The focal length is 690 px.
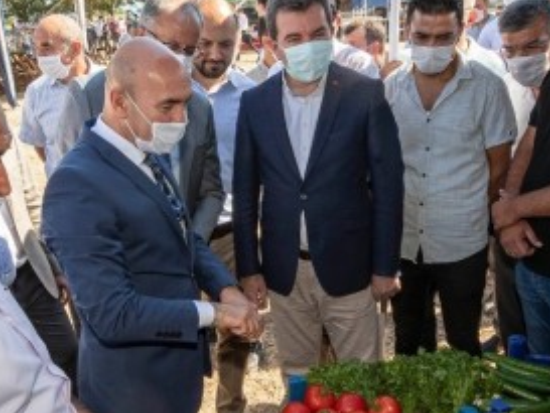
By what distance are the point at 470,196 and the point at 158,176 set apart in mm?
2149

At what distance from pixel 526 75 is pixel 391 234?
1.68m

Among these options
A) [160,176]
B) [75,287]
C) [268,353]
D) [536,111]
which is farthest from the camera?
[268,353]

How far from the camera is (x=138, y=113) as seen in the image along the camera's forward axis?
2760 mm

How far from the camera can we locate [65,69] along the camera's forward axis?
6062 millimetres

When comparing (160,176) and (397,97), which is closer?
(160,176)

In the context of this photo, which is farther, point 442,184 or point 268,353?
point 268,353

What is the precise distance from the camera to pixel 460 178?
4310 mm

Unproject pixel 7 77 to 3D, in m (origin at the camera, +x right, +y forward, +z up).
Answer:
(-6.86, 17.81, 3.23)

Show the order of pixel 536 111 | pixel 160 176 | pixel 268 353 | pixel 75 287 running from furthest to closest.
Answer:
pixel 268 353 > pixel 536 111 > pixel 160 176 > pixel 75 287

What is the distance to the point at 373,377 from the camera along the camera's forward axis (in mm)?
3223

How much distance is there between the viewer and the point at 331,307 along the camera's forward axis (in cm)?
428

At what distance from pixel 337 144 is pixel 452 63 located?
3.27 ft

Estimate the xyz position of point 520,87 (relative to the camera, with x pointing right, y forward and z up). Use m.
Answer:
(1.92, 5.55, 0.91)

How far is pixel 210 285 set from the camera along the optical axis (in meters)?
3.36

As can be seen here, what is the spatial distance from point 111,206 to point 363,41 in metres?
6.22

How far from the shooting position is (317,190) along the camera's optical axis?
3985mm

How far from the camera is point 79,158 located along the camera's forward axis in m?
2.72

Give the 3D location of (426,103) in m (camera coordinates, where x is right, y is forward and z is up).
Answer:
(0.94, 4.38, 0.62)

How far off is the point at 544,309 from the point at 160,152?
2572 mm

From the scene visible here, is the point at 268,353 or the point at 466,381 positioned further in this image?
the point at 268,353

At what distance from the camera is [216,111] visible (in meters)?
5.44

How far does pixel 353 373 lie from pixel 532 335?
159 centimetres
